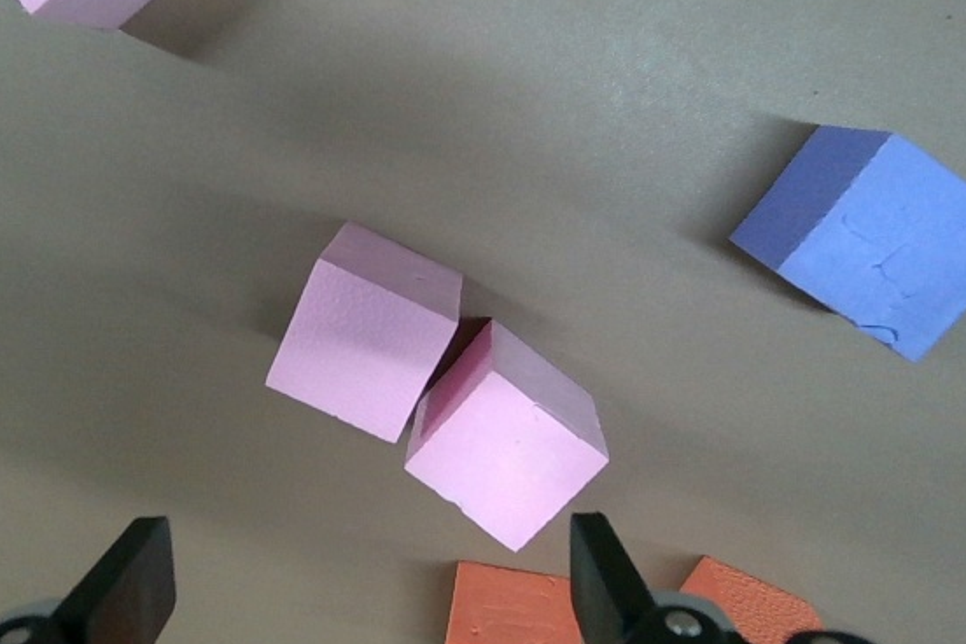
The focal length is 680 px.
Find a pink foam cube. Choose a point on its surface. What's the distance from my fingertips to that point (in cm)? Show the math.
Where the fingertips would meet: at (371, 523), depth ≈ 16.4 cm
Pink foam cube: at (375, 319), depth ≈ 26.0 cm
Ahead = object depth - fingertip depth = 26.0 - 16.4 = 9.6 cm
Right of the fingertips ≈ -0.5 cm
Down from the fingertips ≈ -4.4 cm
Total distance = √(ahead² + right² + down²) = √(9.6² + (-0.5)² + (-4.4)²) = 10.6 cm
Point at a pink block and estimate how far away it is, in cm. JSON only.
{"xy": [508, 441], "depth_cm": 27.1}
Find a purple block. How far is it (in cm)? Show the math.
Pixel: (861, 223)
Edges: (827, 305), (929, 156)
Apparent span = √((929 - 827)² + (305 - 156)²) = 181 px
Real span ≈ 5.8 cm
Depth = focal length · real span / apparent span = 680 · 5.8 / 181 = 21.8 cm
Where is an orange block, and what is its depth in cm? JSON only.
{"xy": [765, 611], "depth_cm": 31.6}
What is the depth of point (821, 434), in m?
0.32
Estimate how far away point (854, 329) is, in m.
0.30
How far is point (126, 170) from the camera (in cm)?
32.3
